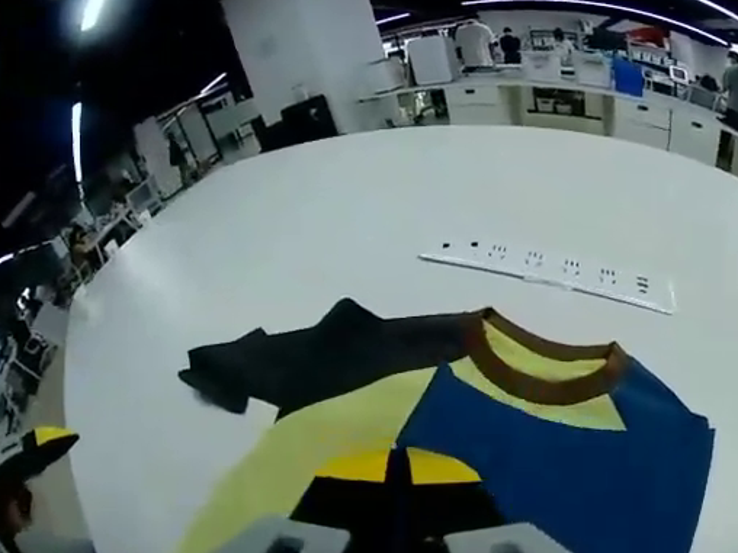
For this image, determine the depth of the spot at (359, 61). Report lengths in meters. 2.36 meters.
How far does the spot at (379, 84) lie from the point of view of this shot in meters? 2.08 meters.
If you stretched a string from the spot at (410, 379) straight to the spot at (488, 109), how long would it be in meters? 2.09 meters.
